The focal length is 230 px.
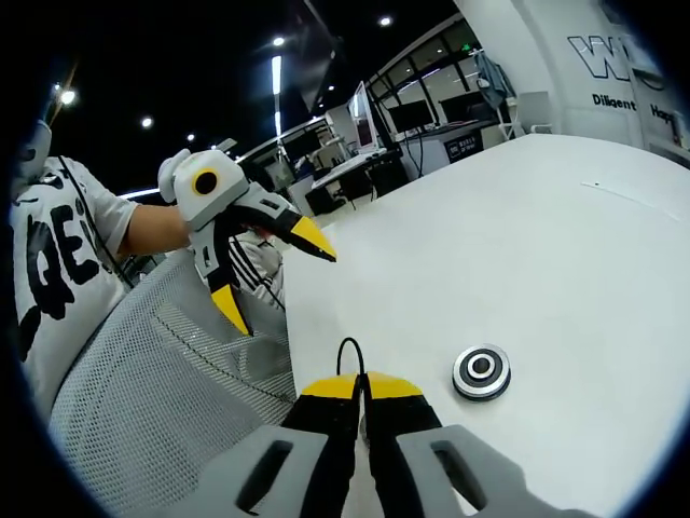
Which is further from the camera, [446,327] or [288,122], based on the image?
[288,122]

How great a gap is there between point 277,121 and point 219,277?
16.278 feet

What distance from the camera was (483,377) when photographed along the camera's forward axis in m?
0.122

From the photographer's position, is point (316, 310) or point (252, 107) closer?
point (316, 310)

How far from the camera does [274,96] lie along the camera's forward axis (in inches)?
115.79

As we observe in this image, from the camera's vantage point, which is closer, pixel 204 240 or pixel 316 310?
pixel 204 240

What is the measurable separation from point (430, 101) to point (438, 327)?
415.4cm

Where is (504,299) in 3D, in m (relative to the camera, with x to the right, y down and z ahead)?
(0.144, 0.033, 0.185)

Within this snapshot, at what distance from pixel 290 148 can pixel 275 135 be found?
6.046ft

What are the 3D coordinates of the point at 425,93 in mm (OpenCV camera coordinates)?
(1211, -2949, 2970)

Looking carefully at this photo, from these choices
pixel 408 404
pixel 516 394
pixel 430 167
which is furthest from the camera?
pixel 430 167

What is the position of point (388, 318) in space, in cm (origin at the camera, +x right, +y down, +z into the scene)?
(3.6, 5.7, 23.9)

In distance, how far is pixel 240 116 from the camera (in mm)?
3131

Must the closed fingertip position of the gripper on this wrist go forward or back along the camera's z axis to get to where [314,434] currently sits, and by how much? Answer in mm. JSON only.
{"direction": "back", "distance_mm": 72}

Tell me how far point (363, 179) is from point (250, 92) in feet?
8.085

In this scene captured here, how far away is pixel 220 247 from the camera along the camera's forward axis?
202mm

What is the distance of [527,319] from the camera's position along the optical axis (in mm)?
154

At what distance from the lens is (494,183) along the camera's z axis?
40.5 cm

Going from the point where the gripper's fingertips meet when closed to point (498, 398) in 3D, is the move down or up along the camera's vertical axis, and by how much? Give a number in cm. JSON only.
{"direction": "down", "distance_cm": 3.2}

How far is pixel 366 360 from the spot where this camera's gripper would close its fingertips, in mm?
84

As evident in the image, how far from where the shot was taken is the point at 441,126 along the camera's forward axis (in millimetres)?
2152

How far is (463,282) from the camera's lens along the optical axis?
0.232 metres

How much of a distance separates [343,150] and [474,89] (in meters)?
2.578

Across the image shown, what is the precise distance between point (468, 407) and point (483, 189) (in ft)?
1.388

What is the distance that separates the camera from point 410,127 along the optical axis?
7.377 ft

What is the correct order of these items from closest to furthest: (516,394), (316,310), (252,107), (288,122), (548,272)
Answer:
(516,394) → (548,272) → (316,310) → (252,107) → (288,122)

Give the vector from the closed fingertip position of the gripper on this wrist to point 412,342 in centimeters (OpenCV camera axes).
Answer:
(4.9, 1.0, 7.3)
